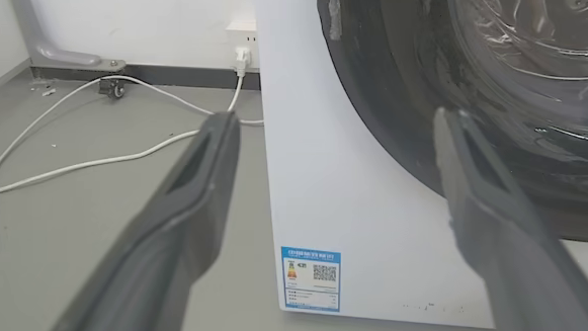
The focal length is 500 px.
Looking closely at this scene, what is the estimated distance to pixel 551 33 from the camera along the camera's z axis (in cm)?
40.6

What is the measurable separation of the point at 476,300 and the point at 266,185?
43.0 cm

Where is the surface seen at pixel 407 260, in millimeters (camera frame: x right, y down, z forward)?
(125, 104, 558)

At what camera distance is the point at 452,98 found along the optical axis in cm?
39.4

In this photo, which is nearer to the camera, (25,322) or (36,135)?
(25,322)

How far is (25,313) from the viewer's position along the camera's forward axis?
2.430 ft

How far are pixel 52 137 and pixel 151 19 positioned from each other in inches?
12.71

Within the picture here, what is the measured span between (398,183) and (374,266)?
129mm

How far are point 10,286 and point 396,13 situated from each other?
69.6cm

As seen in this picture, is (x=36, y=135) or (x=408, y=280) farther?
(x=36, y=135)

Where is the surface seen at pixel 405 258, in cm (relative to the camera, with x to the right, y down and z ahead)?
(12.2, 10.1, 55.7)

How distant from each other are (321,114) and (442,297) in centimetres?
28.5

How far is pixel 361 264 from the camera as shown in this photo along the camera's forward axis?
0.58 meters

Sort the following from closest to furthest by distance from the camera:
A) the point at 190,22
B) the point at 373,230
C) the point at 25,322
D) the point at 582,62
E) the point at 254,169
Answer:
the point at 582,62
the point at 373,230
the point at 25,322
the point at 254,169
the point at 190,22

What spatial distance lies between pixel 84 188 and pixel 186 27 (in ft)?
1.36

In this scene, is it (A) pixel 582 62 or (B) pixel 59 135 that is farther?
(B) pixel 59 135

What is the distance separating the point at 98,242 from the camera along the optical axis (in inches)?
32.95

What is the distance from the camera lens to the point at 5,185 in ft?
3.15

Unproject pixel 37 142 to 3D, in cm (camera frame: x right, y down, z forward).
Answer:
(-51.7, -5.1, 106.5)

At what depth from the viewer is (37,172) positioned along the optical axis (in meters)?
0.99

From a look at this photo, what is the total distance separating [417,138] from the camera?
0.41 m

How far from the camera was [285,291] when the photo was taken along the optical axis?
24.96 inches

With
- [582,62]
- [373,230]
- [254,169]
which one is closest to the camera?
[582,62]
